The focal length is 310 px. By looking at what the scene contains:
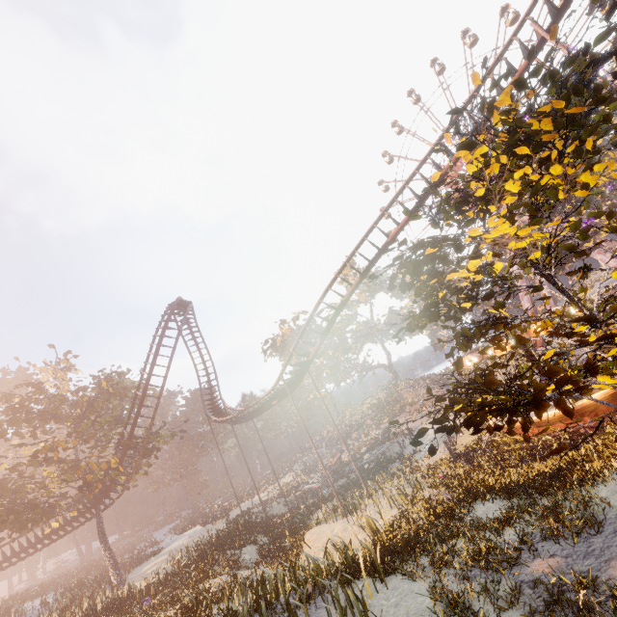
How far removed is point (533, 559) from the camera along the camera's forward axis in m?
6.64

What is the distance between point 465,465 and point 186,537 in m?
36.6

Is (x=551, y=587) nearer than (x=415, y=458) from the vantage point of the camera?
Yes

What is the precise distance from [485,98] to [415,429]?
3572 centimetres

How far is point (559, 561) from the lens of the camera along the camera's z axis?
20.5ft

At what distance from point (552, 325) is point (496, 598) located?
17.9 feet

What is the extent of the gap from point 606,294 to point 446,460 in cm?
3833

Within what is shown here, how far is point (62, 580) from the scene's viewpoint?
141ft

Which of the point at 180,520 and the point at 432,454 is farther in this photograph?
the point at 180,520

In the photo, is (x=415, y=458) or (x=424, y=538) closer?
(x=424, y=538)

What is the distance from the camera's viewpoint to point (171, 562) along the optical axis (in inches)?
1136

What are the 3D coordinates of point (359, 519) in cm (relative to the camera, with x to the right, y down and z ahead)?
(263, 1095, 1603)

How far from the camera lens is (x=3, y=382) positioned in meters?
64.0

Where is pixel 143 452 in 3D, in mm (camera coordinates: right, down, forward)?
(-15098, 13162, 28172)

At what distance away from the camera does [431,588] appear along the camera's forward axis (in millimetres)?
6762

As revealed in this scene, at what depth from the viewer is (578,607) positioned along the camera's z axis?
5113 millimetres

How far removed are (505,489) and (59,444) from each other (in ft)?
96.8

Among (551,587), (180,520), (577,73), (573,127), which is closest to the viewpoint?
(573,127)

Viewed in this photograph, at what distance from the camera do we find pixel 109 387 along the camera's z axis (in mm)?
29328

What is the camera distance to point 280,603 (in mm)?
9250

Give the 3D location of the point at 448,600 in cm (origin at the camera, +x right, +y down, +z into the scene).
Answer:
(282, 585, 619)

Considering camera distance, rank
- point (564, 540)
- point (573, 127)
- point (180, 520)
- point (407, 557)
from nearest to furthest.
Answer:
point (573, 127) → point (564, 540) → point (407, 557) → point (180, 520)

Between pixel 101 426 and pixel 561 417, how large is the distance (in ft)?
106
